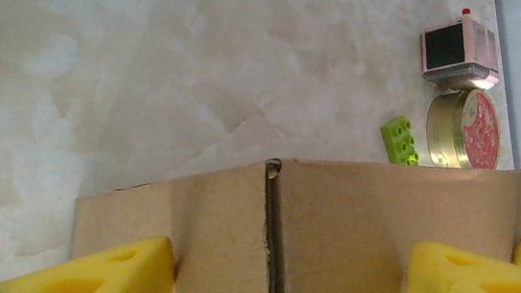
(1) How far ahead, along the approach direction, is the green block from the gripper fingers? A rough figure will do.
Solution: around 24 cm
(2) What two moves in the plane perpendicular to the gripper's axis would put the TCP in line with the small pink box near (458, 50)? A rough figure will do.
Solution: 17 cm to the right, 3 cm down
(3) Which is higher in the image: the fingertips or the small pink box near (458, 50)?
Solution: the small pink box near (458, 50)
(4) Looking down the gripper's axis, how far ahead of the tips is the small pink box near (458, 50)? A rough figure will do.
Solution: around 30 cm
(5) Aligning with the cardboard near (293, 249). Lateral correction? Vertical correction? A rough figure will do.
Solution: 0 cm to the right, 2 cm up
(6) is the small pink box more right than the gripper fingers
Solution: yep
